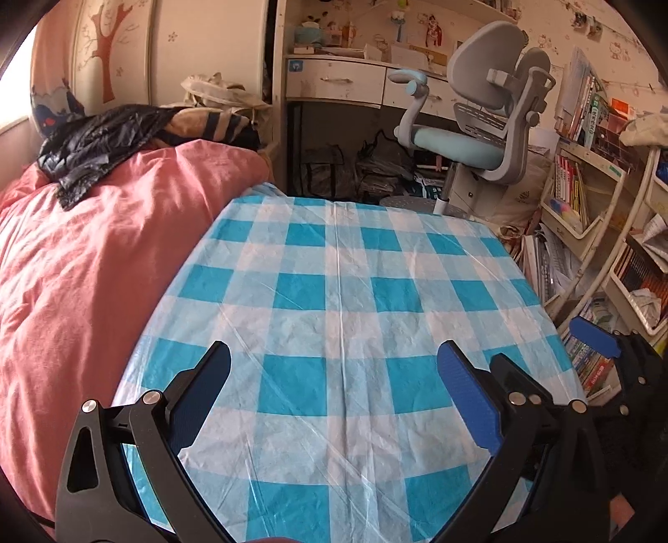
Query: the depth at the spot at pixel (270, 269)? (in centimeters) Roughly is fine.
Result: 31 cm
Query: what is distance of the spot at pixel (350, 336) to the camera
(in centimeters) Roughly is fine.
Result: 24 cm
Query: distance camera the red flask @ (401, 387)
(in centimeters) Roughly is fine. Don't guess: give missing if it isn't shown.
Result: missing
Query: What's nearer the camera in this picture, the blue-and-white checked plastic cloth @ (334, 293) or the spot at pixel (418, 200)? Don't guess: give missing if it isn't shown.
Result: the blue-and-white checked plastic cloth @ (334, 293)
